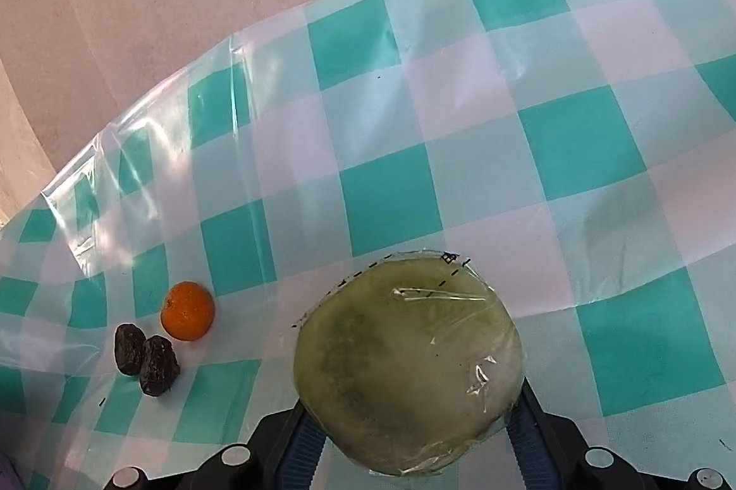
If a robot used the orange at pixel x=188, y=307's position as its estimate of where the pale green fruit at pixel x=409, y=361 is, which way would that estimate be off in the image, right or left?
left
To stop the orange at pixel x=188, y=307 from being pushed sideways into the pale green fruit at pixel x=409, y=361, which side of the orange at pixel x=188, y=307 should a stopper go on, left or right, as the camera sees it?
right
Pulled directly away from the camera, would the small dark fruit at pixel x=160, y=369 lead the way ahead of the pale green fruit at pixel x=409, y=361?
yes
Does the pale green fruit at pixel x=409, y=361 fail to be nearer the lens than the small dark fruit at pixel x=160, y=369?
no
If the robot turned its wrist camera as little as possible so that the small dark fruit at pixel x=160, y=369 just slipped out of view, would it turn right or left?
right
